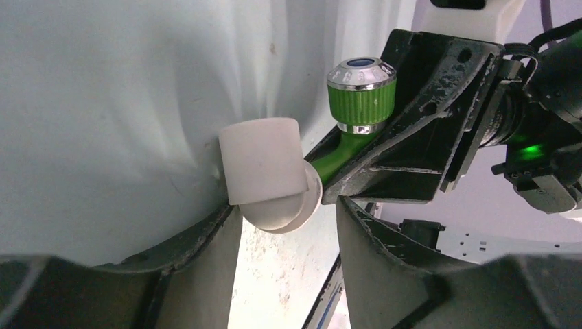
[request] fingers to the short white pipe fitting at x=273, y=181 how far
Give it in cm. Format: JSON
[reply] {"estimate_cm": 3.7}
